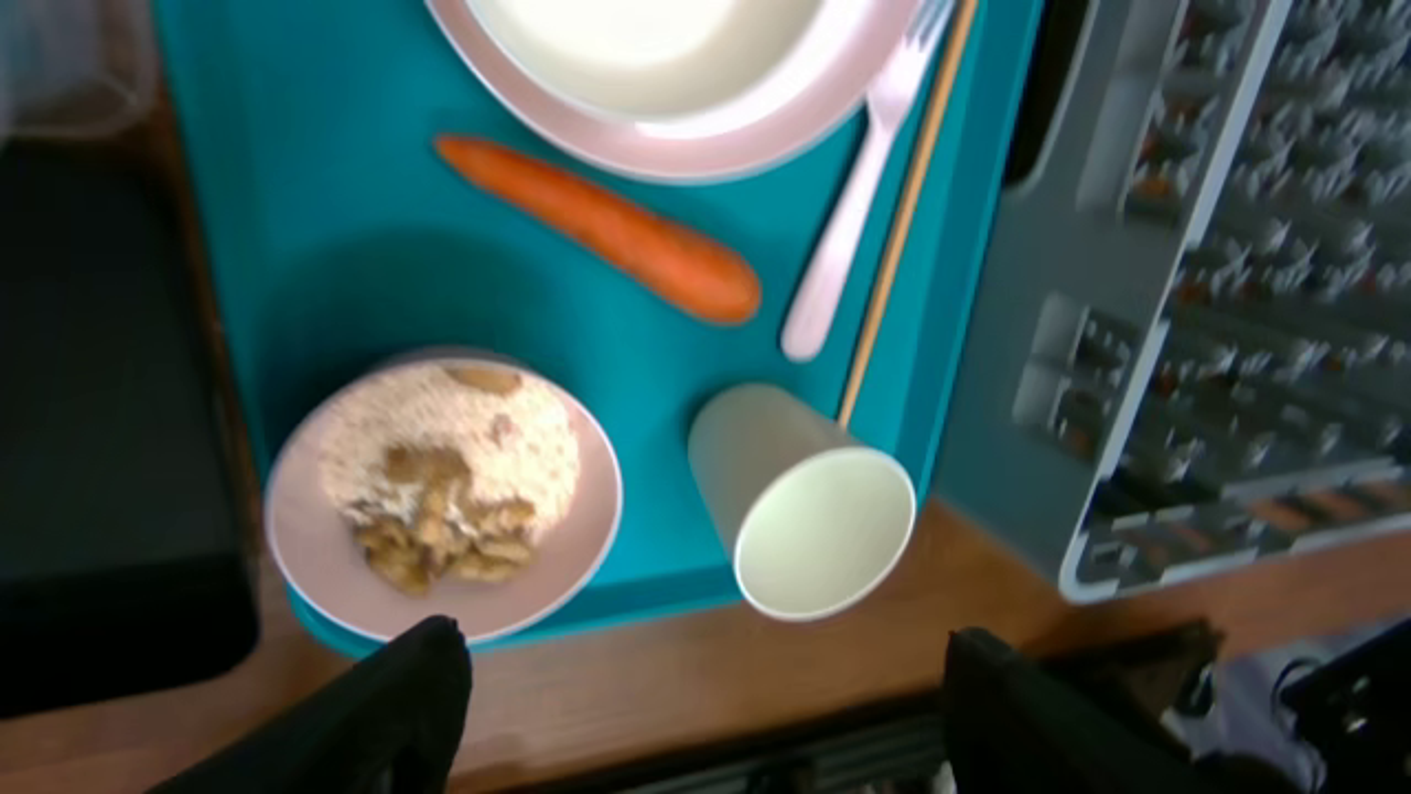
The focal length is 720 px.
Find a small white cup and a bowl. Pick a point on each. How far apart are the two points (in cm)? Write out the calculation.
Small white cup: pixel (810, 497), depth: about 28.6 cm
Bowl: pixel (331, 576), depth: about 25.8 cm
Difference in the image plane: about 17.9 cm
Depth difference = 28.6 - 25.8 = 2.8 cm
Total distance = sqrt(difference in the image plane^2 + depth difference^2) = sqrt(17.9^2 + 2.8^2) = 18.1 cm
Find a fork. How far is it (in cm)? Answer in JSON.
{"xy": [894, 89], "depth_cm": 28.3}
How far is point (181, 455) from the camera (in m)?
0.26
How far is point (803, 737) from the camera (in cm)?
45.9
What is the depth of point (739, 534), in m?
0.26
